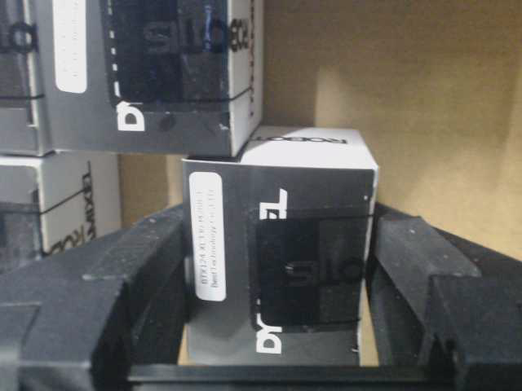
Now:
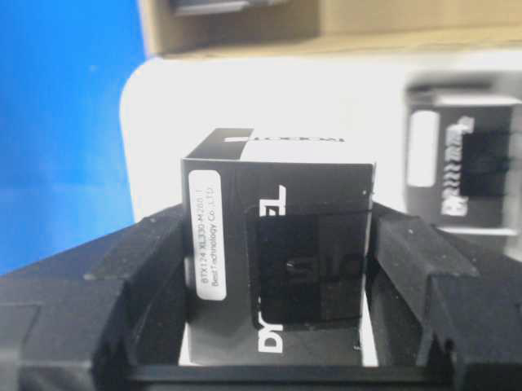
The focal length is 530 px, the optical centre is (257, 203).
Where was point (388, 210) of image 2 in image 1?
on the gripper
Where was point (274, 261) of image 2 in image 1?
moved
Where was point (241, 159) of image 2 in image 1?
moved
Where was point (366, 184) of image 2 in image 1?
moved
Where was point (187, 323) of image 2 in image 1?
moved
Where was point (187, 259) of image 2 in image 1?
moved
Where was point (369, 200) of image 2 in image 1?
moved
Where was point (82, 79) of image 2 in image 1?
out of view
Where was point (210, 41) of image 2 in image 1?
out of view
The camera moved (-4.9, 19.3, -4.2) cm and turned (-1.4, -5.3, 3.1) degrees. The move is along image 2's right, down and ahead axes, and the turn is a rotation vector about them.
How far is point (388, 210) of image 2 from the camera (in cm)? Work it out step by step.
In image 1: it moves with the camera, so can't triangulate
Estimated depth ≈ 13.6 cm
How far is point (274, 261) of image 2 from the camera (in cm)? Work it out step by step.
In image 1: it moved, so can't triangulate
Estimated depth ≈ 13.4 cm
